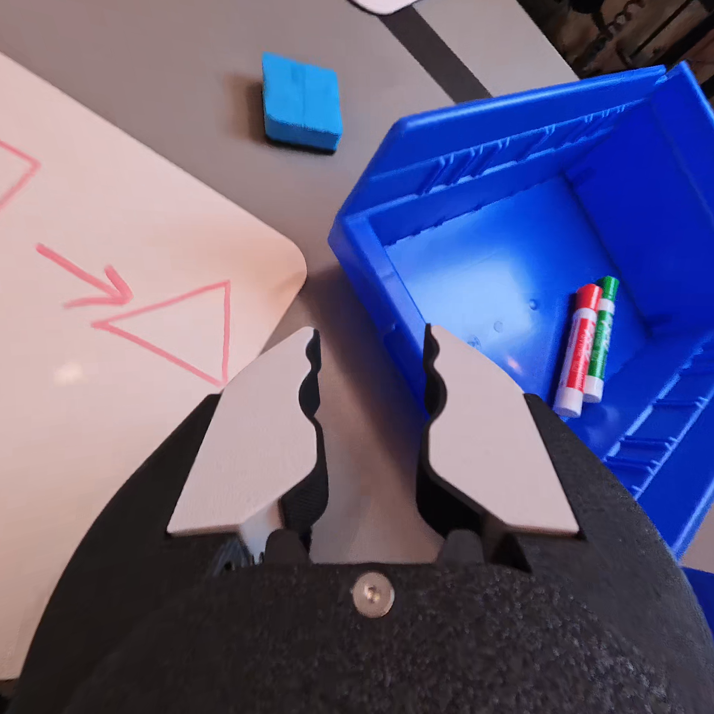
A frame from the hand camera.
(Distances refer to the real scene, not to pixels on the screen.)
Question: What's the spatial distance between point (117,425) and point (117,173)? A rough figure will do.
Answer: approximately 13cm

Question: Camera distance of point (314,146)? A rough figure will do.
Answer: approximately 23cm

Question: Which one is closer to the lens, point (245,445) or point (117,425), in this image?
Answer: point (245,445)

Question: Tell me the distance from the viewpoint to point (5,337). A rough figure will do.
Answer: approximately 16cm

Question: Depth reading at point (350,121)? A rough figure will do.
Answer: approximately 25cm

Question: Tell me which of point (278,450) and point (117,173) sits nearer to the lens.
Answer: point (278,450)

